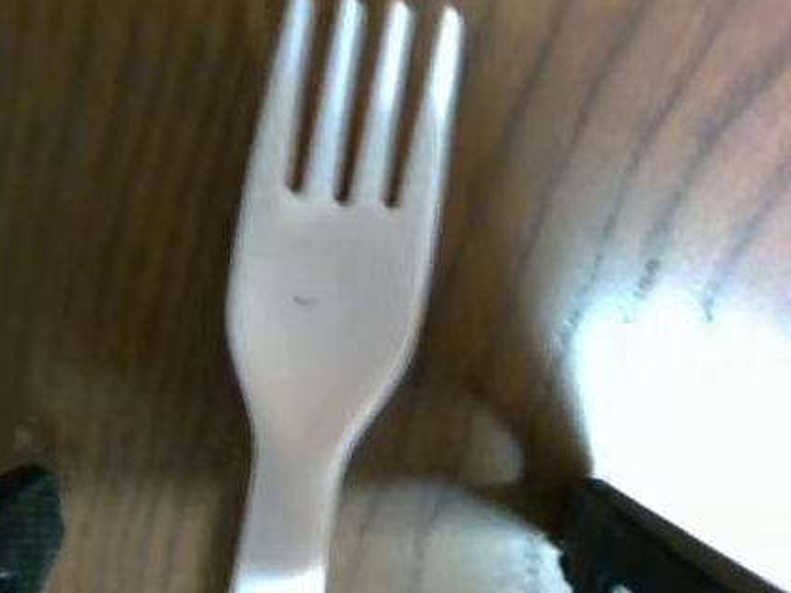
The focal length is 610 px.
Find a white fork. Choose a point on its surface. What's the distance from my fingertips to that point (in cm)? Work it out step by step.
Where the fingertips would meet: pixel (305, 521), depth ≈ 9.5 cm
White fork: pixel (331, 272), depth ≈ 8.4 cm
Ahead = object depth − fingertip depth = 8.4 − 9.5 = -1.1 cm
Right of the fingertips ≈ 0.4 cm
Down from the fingertips ≈ -3.9 cm
Straight-line distance = √(ahead² + right² + down²) = √((-1.1)² + 0.4² + (-3.9)²) = 4.1 cm
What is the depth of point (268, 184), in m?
0.081
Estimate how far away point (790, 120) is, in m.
0.074
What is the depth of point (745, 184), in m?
0.077
